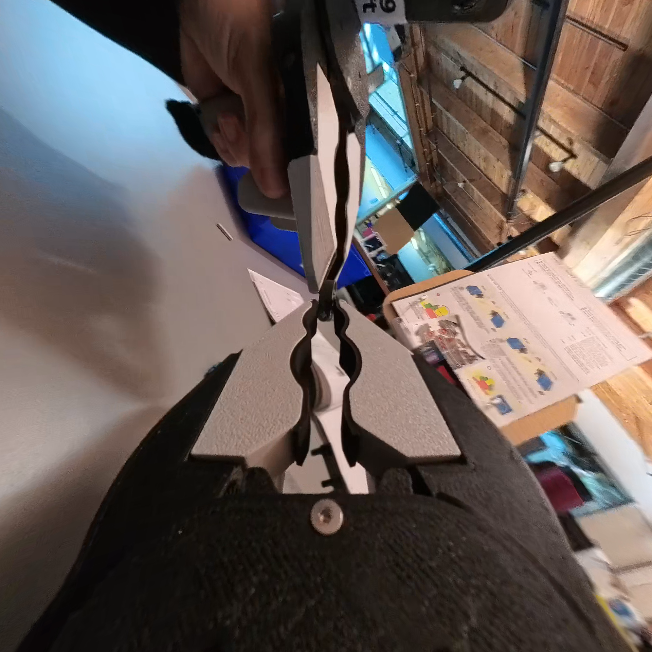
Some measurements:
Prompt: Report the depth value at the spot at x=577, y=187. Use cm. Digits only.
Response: 362

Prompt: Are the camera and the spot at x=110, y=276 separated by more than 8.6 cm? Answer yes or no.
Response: Yes.

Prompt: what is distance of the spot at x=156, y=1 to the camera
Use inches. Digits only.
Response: 5

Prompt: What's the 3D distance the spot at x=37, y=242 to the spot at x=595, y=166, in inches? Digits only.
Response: 190

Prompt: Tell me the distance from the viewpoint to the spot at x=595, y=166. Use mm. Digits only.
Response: 3190

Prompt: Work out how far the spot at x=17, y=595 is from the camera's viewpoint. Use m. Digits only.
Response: 0.08

